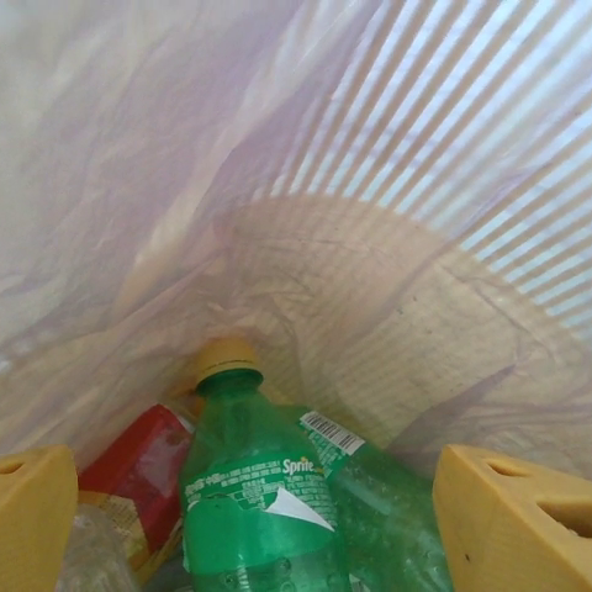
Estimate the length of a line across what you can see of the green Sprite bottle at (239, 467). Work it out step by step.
Physical size ≈ 5.9 cm
Opposite edges: (181, 470), (323, 463)
Apparent size = √((323 - 181)² + (470 - 463)²) = 142 px
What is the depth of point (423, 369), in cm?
19.4
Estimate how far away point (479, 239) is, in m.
0.137
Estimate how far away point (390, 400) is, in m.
0.224
